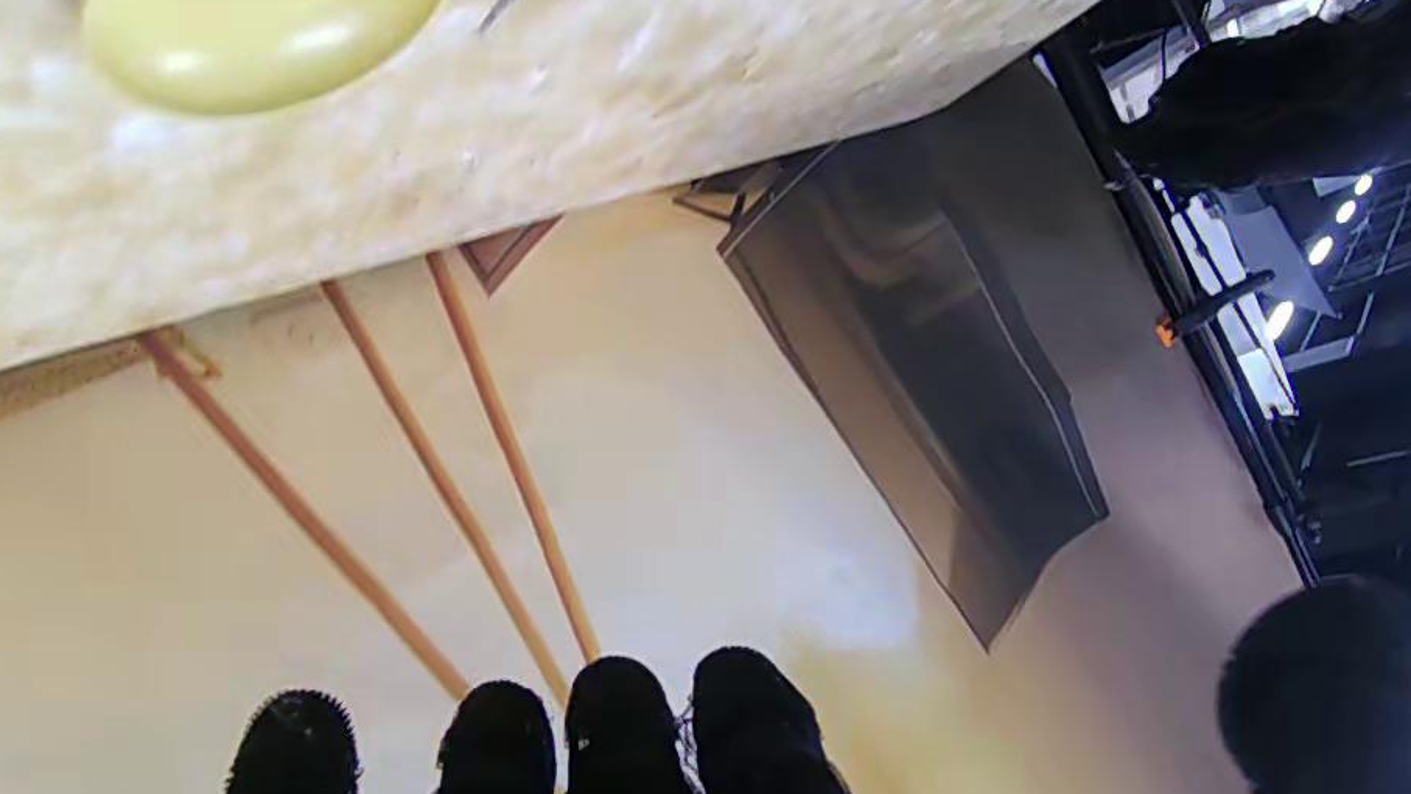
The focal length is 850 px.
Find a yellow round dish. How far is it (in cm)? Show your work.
Location: (259, 16)
Endpoints: (81, 35), (414, 35)
Span in the image = 414 − 81 = 333 px
Actual span ≈ 9.1 cm
Distance from the camera = focal length × actual span ÷ span in the image = 850 × 9.1 ÷ 333 = 23.2 cm
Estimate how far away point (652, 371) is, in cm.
60.5
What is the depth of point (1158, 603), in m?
0.82
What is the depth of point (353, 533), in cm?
47.4
